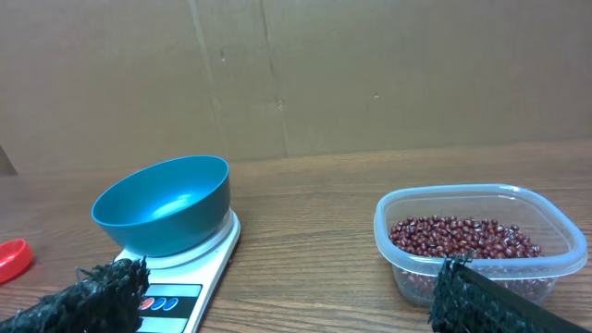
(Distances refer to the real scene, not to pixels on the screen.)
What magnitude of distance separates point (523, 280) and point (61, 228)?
0.663 m

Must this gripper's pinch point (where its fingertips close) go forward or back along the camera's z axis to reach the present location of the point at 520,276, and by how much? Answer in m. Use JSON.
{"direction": "forward", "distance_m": 0.124}

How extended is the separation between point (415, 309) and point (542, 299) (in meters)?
0.099

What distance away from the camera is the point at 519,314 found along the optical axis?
2.46 inches

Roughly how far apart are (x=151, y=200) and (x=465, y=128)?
0.557m

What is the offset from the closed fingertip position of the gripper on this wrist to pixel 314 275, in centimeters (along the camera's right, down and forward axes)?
(2.3, 9.0, 24.4)

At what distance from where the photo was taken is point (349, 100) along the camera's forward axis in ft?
1.902

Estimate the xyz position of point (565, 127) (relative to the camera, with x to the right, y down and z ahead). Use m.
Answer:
(0.479, -0.067, 0.524)

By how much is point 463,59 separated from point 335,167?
29.0cm

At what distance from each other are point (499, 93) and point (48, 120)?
1.000 metres

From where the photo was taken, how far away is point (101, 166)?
772mm

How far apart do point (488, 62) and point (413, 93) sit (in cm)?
12.8

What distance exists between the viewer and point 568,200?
1.249 feet

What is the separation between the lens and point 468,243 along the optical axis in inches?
11.13

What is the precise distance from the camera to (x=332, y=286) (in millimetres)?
320

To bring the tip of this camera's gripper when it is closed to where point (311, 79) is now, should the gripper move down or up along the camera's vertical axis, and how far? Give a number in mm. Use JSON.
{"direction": "up", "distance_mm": 200}

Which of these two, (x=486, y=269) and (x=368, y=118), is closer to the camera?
(x=486, y=269)

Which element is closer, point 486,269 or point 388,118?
point 486,269

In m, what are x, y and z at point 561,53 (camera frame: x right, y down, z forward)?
(0.430, -0.180, 0.479)

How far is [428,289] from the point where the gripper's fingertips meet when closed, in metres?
0.214

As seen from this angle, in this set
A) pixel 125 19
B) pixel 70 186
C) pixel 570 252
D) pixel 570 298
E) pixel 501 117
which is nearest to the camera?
pixel 570 252

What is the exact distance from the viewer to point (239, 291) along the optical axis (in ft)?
1.096

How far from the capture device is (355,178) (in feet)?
1.714

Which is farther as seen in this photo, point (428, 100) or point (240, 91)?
point (240, 91)

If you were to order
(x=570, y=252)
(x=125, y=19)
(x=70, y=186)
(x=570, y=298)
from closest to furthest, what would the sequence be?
(x=570, y=252), (x=570, y=298), (x=125, y=19), (x=70, y=186)

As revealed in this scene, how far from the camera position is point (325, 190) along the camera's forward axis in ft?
1.650

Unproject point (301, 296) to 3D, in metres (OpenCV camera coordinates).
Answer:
(0.008, 0.138, 0.315)
